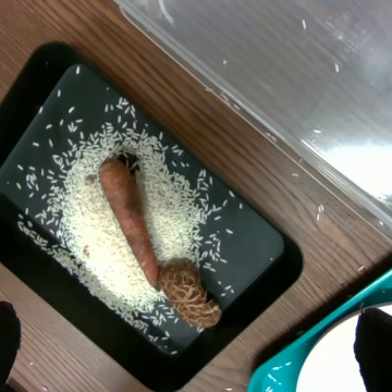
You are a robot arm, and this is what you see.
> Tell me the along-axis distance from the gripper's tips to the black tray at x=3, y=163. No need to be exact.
24 centimeters
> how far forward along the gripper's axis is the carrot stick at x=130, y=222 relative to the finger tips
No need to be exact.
19 centimeters
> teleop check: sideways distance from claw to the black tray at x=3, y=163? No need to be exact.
17 centimeters left
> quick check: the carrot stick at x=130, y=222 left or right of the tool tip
left
